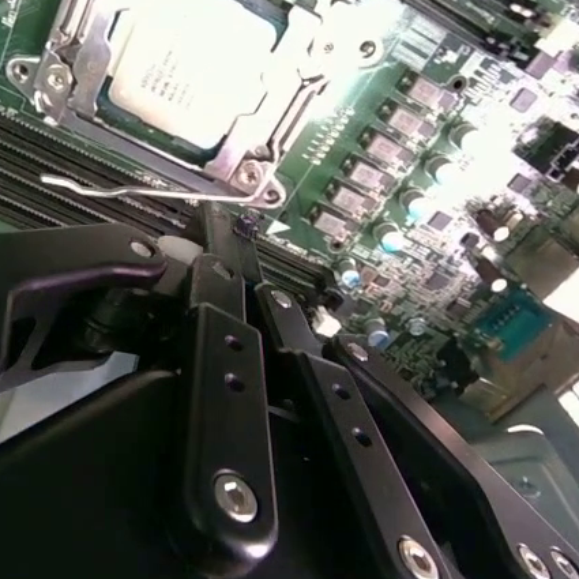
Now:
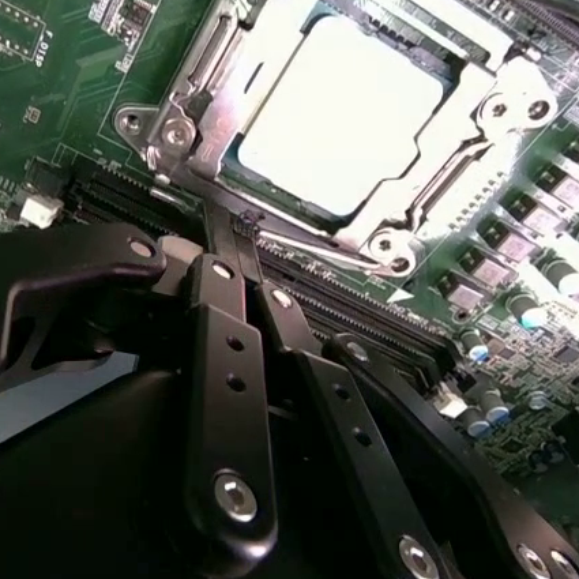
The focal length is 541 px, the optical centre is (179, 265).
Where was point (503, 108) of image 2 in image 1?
[332, 47]
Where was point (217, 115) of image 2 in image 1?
[87, 59]
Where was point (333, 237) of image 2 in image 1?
[204, 171]
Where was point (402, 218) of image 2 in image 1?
[265, 152]
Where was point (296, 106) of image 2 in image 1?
[152, 49]
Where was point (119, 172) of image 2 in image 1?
[16, 118]
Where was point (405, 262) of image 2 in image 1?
[275, 194]
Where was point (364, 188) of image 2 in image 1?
[224, 124]
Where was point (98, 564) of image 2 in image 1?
on the gripper
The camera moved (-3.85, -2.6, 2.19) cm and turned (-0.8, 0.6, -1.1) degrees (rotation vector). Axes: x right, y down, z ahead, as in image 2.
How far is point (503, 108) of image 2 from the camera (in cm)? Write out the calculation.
Same point in image 1: (332, 47)
Lens distortion: small
Without the rotation = (332, 47) rotated by (0.8, -0.6, 1.1) degrees = (331, 42)
Parallax in x = 331 - 503 = -172 px
Pixels from centre = 331 - 179 = 152 px
Depth = (focal length * move right - pixels from centre * move ahead) / parallax = (541 * (-3.85) - 152 * 2.19) / (-172) = (-2082.85 - 332.88) / (-172) = -2415.73 / (-172) = 14.0 cm
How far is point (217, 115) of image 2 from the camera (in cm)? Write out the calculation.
Same point in image 1: (87, 59)
Lens distortion: small
Without the rotation = (87, 59) rotated by (0.8, -0.6, 1.1) degrees = (85, 48)
Parallax in x = 85 - 217 = -132 px
Pixels from centre = 85 - 179 = -94 px
Depth = (focal length * move right - pixels from centre * move ahead) / parallax = (541 * (-3.85) - (-94) * 2.19) / (-132) = (-2082.85 - (-205.86)) / (-132) = -1876.99 / (-132) = 14.2 cm
